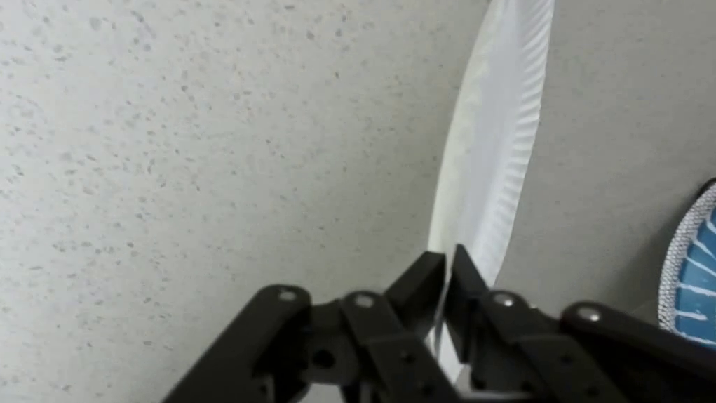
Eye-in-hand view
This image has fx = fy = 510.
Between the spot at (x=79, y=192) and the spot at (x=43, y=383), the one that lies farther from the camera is the spot at (x=43, y=383).
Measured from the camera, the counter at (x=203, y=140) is 26.4cm away.
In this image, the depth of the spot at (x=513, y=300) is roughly 12.7cm.
